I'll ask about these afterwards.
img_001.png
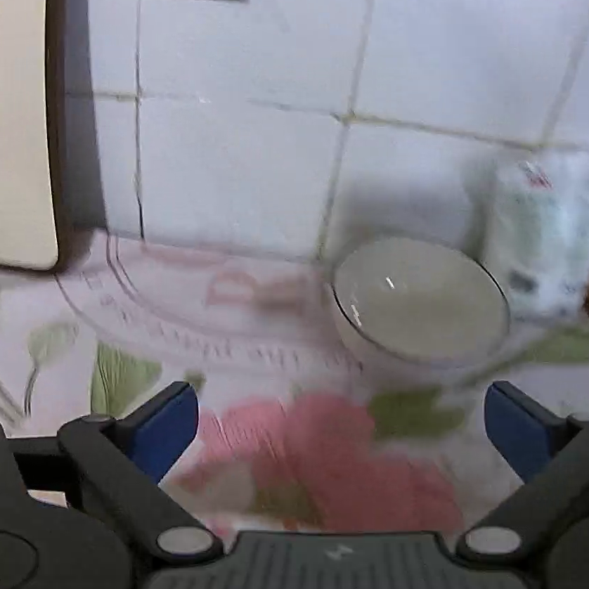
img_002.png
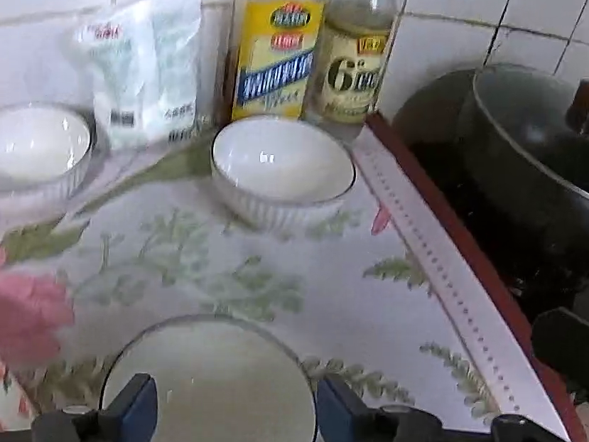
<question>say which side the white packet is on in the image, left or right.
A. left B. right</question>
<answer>A. left</answer>
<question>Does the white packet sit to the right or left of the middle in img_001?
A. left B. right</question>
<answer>B. right</answer>
